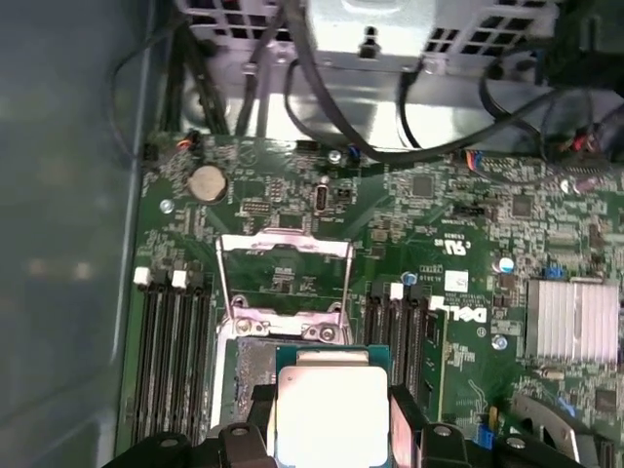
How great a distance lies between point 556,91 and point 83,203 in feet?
0.803

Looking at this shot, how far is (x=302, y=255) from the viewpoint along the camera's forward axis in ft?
0.725

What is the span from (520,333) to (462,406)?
0.052 meters

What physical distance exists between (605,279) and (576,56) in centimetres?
13.0

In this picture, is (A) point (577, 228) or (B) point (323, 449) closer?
(B) point (323, 449)

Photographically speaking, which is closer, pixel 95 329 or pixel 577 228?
pixel 95 329

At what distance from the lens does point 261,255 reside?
22.1 cm

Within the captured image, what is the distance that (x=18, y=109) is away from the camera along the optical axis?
0.135 m

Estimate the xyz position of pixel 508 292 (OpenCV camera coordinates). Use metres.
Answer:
(0.113, 0.031, 0.218)

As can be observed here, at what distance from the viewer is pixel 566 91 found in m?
0.205

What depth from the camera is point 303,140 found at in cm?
22.1

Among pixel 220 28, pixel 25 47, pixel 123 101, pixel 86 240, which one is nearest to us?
pixel 25 47

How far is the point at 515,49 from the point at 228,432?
0.238 m

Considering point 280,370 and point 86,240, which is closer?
point 280,370

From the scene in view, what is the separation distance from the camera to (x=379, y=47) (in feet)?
0.473

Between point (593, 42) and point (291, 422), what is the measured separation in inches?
7.49

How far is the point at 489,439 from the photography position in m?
0.202

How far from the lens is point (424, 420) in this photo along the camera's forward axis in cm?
11.5

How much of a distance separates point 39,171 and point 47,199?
0.012 m

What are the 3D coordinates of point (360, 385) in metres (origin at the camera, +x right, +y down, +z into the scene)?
(0.019, 0.056, 0.146)

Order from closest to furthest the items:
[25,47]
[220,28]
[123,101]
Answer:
[25,47] < [123,101] < [220,28]

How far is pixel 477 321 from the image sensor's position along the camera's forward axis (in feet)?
0.714

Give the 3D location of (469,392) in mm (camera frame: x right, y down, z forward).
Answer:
(89, 87, 215)
